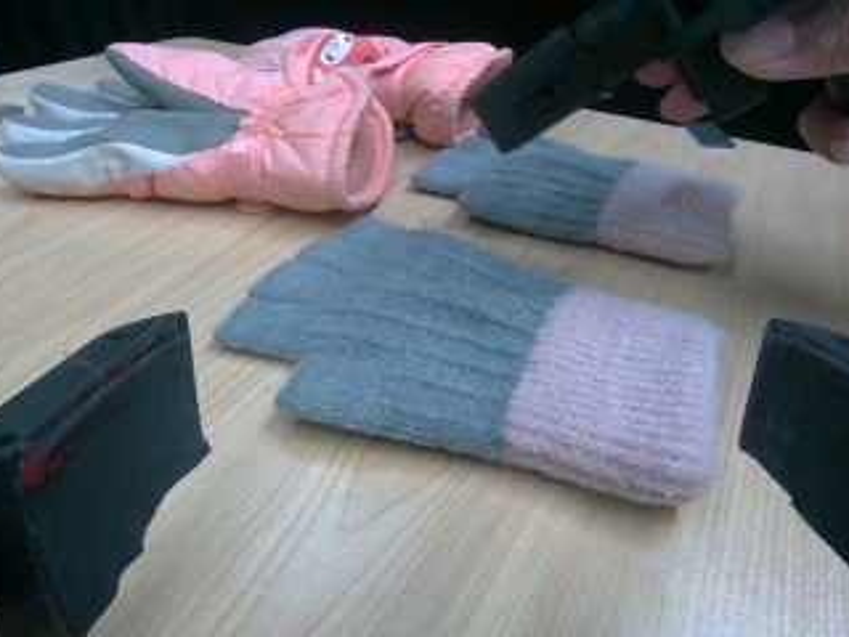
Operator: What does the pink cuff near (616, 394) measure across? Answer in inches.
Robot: 2.0
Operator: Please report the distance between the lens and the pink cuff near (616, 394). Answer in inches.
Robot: 6.0
